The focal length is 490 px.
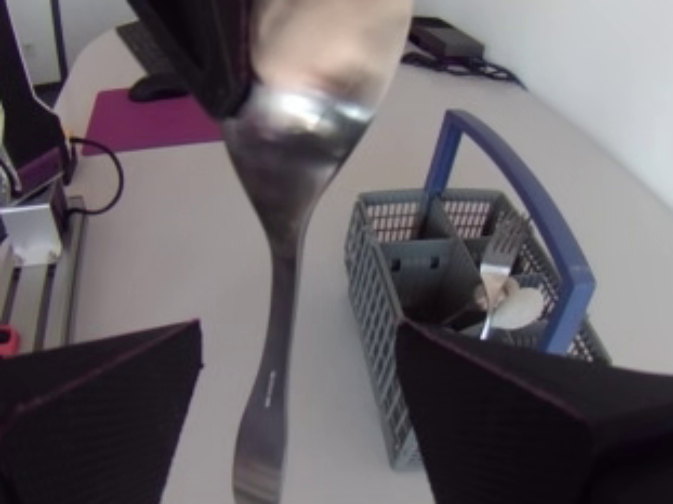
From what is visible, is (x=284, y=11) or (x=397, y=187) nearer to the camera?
(x=284, y=11)

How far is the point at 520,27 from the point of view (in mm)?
1000

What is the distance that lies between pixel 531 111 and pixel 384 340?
74.8 centimetres

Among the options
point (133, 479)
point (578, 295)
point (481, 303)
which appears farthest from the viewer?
point (481, 303)

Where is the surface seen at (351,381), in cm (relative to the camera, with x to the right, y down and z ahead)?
(1.4, 11.6, 42.9)

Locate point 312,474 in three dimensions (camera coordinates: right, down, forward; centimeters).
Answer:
(-1.6, 17.5, 35.7)

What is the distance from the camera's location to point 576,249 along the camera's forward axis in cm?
25.1

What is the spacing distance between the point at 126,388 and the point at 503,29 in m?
1.209

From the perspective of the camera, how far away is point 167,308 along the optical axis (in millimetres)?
468

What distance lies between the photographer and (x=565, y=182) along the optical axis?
0.727 meters

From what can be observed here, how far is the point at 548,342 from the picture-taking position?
26.3 cm

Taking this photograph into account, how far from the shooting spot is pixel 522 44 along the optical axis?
1004 mm

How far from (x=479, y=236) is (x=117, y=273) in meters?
0.375

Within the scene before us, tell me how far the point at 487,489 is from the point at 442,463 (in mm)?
20

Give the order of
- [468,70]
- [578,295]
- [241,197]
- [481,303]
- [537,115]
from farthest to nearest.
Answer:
[468,70]
[537,115]
[241,197]
[481,303]
[578,295]

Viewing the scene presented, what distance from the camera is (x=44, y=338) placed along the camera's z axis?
0.380 m

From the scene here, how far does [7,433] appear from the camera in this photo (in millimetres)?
45

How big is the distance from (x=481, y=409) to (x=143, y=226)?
546 millimetres

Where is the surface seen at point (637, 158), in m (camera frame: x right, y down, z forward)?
(0.553, -0.155, 0.768)

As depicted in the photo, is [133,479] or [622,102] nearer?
[133,479]

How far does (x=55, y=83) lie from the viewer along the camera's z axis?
2414 millimetres

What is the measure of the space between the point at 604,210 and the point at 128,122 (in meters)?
0.777

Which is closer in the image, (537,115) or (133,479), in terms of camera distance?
(133,479)
